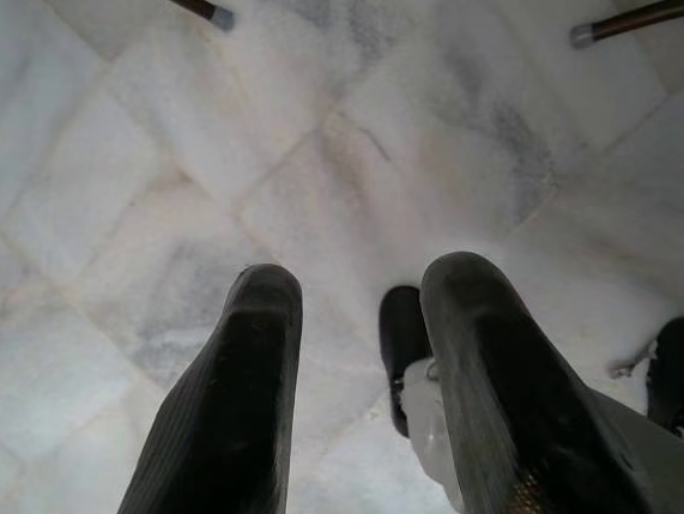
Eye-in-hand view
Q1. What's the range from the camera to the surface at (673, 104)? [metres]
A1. 0.631 meters

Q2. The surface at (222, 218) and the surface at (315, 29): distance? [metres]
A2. 0.286 meters

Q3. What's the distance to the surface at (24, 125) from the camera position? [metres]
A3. 0.699 meters

